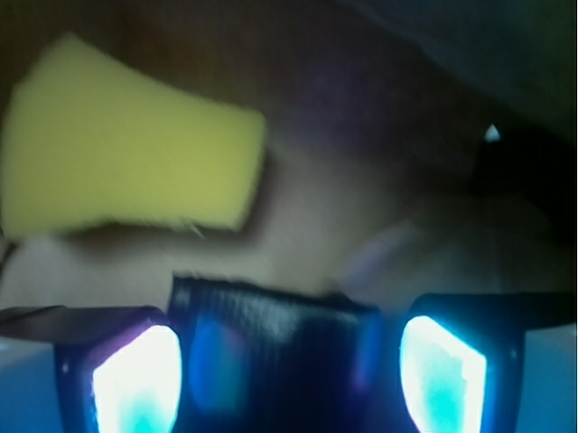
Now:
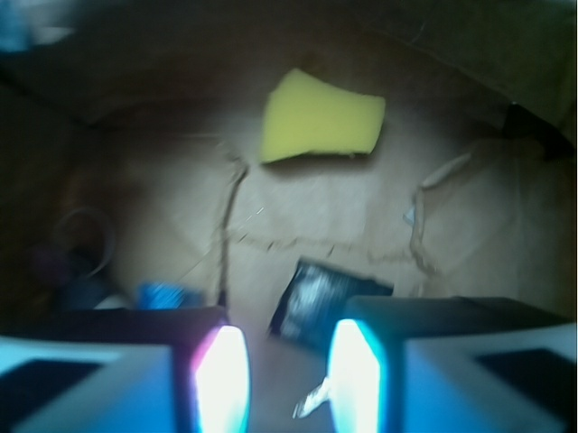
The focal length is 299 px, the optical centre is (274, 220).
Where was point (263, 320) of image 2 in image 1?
out of view
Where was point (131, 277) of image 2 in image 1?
out of view
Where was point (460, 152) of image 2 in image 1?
[402, 217]
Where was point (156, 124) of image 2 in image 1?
out of view
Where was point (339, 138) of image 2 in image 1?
[168, 192]
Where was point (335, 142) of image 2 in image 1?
[160, 199]
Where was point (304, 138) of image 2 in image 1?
[90, 189]
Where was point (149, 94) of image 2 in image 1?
out of view
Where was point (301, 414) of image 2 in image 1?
out of view
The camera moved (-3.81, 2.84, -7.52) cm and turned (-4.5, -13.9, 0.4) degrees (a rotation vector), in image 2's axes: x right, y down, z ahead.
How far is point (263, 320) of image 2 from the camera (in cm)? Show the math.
Match in image 1: out of view, so can't triangulate
Depth by eye ~ 16.7 cm
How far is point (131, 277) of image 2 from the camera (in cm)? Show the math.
Match in image 1: out of view, so can't triangulate
Depth by eye ~ 17.9 cm
